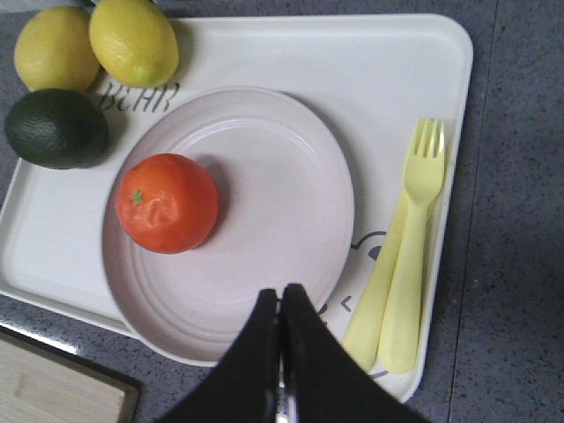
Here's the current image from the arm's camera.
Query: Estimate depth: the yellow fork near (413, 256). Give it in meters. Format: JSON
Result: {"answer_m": 0.270}
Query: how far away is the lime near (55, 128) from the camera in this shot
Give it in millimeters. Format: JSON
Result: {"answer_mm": 336}
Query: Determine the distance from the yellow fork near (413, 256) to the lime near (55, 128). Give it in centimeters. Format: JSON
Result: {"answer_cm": 27.8}
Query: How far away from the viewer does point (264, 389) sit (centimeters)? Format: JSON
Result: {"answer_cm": 6.9}
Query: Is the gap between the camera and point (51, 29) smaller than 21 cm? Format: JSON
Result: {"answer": false}
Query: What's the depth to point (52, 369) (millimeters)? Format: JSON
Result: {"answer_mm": 332}
